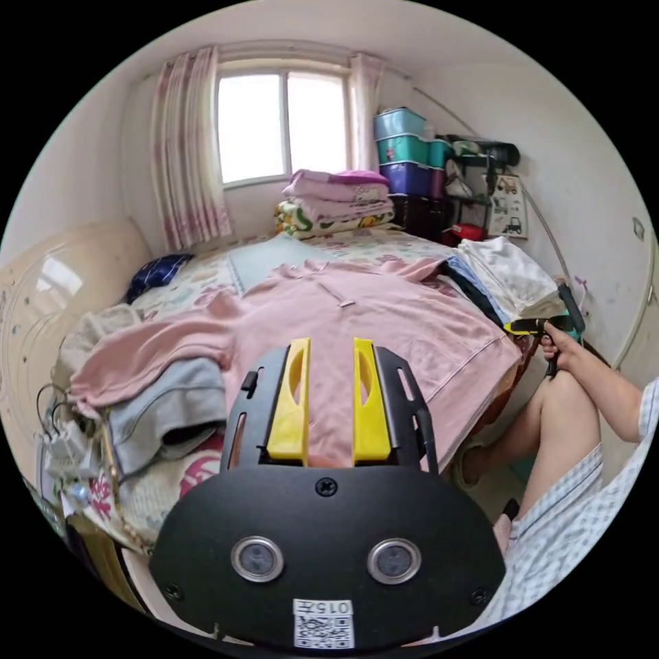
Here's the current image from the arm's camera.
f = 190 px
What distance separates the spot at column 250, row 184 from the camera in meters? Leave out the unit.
1.99
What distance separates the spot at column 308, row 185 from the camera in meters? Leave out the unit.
1.56
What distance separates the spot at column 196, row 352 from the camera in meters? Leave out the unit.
0.49
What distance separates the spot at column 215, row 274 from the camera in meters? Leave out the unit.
1.31
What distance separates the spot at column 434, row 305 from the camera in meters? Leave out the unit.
0.70
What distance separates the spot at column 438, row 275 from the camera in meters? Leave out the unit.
0.98
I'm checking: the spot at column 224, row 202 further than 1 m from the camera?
yep
